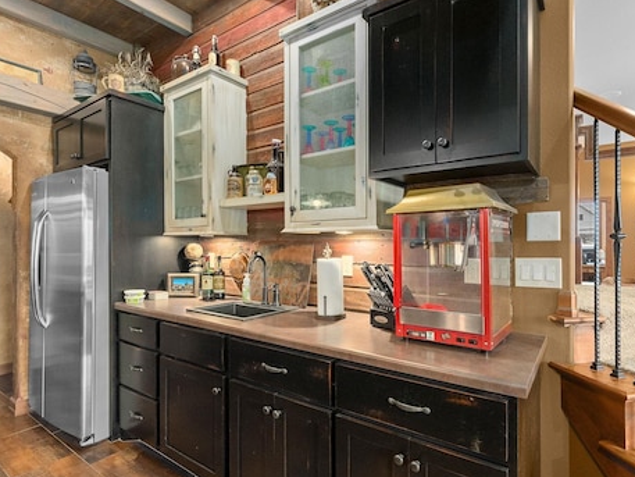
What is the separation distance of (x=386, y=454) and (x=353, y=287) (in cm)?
106

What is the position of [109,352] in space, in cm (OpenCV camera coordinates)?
(-139, 77, 250)

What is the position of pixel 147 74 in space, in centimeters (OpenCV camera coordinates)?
(-141, -137, 316)

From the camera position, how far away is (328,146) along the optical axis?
2.03m

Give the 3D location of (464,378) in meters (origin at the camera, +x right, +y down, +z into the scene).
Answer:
(0.46, 0.43, 1.10)

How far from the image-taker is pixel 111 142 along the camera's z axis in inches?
101

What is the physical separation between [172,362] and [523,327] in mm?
1835

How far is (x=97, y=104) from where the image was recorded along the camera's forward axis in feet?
8.76

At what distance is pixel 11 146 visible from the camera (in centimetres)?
302

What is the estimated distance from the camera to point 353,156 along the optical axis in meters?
1.94

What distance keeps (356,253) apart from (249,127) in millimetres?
1295

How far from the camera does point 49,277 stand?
2691mm

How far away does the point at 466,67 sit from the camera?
141 cm

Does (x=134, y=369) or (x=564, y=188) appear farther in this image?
(x=134, y=369)

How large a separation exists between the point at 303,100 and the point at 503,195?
1.20 m

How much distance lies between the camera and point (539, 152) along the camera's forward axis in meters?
1.60

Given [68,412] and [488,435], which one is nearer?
[488,435]

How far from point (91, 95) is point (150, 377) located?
2465 mm

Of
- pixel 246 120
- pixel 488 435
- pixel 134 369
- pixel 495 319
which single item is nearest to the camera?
pixel 488 435

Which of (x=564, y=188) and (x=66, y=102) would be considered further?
(x=66, y=102)

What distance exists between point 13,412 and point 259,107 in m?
3.03

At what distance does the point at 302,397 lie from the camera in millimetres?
1500

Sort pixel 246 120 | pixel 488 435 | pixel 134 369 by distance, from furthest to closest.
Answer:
pixel 246 120
pixel 134 369
pixel 488 435
